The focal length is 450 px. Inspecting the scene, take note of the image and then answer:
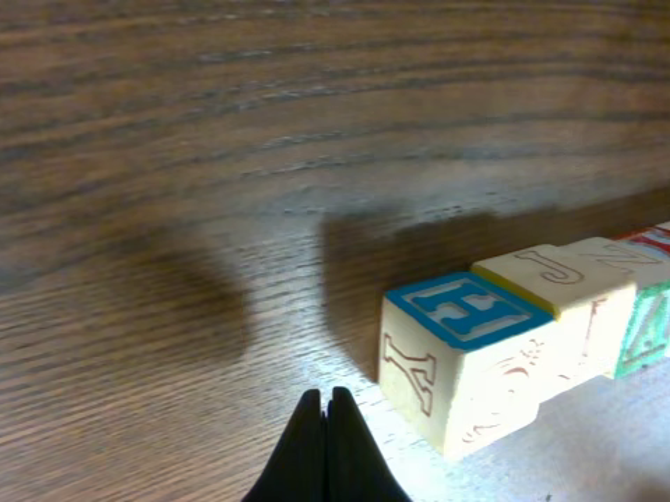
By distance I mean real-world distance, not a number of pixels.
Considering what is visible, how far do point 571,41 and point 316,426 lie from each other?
0.116m

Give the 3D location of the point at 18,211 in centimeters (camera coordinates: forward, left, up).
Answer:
(7.3, 5.2, 0.7)

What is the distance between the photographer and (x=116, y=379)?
0.299 feet

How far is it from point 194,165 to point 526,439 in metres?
0.172

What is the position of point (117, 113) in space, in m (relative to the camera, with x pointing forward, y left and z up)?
(0.076, 0.037, 0.023)

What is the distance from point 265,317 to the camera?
103 millimetres

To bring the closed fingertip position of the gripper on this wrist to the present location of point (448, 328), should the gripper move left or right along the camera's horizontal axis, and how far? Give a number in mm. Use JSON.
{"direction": "right", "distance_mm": 27}

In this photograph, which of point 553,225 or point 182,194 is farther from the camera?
point 553,225

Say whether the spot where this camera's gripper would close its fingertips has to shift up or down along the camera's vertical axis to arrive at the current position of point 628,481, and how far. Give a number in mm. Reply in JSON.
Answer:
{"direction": "down", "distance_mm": 100}

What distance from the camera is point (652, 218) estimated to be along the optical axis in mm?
170

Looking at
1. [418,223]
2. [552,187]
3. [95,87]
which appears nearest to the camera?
[95,87]

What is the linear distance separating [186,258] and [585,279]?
0.326ft

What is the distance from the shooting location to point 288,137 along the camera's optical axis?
0.091m

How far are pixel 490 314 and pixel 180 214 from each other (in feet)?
0.240

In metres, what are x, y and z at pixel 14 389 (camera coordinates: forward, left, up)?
(0.082, 0.059, -0.026)

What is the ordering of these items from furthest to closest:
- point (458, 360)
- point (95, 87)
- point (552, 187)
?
point (552, 187) > point (458, 360) > point (95, 87)

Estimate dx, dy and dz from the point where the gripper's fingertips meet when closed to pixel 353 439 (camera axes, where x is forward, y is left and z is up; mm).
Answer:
(-23, -5, 4)

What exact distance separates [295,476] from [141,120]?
62mm

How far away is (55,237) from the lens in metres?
0.077

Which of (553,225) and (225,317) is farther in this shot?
(553,225)

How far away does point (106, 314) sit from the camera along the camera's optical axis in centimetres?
8.6

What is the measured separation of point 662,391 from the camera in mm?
237

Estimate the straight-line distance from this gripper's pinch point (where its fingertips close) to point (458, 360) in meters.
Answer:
0.030

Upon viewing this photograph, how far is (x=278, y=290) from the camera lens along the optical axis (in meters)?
0.102

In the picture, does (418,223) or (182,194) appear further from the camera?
(418,223)

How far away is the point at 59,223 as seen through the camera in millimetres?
77
